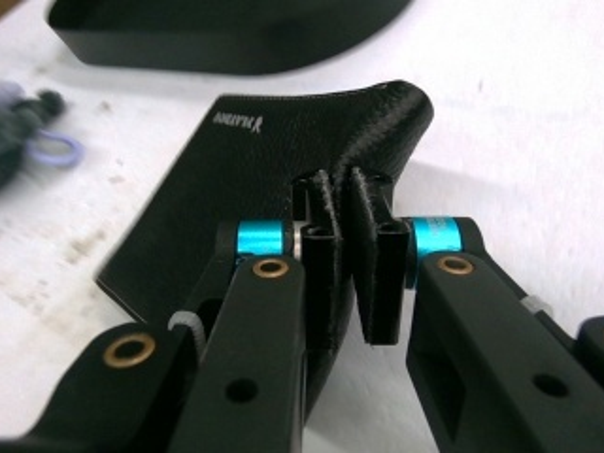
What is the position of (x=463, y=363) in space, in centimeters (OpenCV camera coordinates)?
(2.4, 2.0, 6.0)

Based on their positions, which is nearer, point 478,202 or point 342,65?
point 478,202

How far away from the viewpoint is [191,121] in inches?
8.86

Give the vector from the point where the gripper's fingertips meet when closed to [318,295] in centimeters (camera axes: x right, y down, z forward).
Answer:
(-0.6, 0.8, -2.4)

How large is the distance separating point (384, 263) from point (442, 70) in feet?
0.445

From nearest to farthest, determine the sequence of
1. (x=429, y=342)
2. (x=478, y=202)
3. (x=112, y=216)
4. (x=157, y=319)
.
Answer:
(x=429, y=342), (x=157, y=319), (x=478, y=202), (x=112, y=216)

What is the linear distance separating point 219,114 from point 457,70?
0.107 meters

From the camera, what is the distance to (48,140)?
0.871ft

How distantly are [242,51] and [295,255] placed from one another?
6.52 inches

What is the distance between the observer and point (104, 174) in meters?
0.223

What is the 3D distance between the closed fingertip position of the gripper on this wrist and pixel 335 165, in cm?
2.5

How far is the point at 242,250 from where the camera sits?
0.090 meters

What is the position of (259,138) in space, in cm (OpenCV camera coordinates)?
(-1.5, -3.1, 14.6)

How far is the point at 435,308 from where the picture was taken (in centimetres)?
7.1

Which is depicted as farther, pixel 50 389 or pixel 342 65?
pixel 342 65

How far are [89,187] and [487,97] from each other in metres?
0.200

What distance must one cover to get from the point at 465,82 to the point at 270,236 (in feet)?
0.436

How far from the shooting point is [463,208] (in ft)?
0.468

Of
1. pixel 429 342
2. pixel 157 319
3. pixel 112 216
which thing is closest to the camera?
pixel 429 342

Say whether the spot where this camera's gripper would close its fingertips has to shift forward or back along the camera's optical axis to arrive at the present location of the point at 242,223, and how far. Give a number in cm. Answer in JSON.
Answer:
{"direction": "back", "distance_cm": 1.7}

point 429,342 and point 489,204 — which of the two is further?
point 489,204

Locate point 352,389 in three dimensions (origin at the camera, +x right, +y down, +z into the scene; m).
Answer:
(0.015, 0.048, 0.120)

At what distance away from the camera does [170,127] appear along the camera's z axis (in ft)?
0.748

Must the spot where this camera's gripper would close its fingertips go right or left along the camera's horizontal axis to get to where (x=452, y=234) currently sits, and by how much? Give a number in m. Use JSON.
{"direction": "right", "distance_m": 0.022}

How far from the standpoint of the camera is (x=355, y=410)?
0.384ft

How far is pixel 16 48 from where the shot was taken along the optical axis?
1.268ft

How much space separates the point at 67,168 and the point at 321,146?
0.181 meters
